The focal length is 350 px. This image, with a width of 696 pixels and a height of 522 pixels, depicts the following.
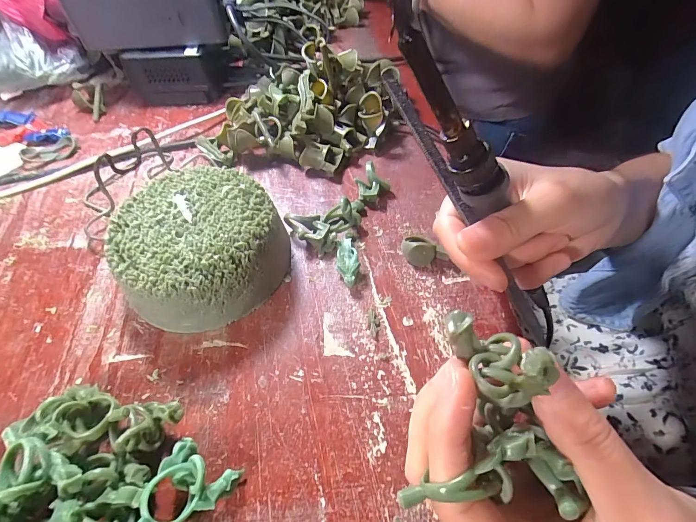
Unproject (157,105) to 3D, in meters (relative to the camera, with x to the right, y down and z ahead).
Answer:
(-0.199, -0.162, 0.369)

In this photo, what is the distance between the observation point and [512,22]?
398 mm

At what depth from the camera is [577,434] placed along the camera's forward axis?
0.111 metres

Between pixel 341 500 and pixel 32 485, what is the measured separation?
0.134 metres

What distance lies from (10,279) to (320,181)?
232 mm

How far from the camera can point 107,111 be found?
357mm

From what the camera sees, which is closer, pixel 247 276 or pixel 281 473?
pixel 281 473

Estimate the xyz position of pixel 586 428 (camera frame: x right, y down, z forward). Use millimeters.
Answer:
(75, 53, 112)

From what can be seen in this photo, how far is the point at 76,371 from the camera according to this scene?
20.9 cm

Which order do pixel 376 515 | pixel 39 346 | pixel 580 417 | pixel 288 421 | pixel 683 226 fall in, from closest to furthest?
pixel 580 417, pixel 376 515, pixel 288 421, pixel 39 346, pixel 683 226

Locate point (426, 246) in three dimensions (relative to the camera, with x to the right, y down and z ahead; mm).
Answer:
(54, -10, 243)

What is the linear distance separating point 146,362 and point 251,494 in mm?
99

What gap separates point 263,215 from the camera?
22.3 centimetres

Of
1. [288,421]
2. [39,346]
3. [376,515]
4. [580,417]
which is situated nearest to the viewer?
[580,417]

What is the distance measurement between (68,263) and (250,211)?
146 millimetres

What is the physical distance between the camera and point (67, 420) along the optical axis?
17.7cm

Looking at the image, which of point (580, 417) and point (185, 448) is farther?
point (185, 448)

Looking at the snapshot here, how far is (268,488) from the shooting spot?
175 mm

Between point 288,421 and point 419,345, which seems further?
point 419,345

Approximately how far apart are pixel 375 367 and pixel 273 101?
0.236 meters

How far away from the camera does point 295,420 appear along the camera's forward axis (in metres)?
0.194

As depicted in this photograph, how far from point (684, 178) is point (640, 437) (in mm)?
188

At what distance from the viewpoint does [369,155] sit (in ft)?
1.051
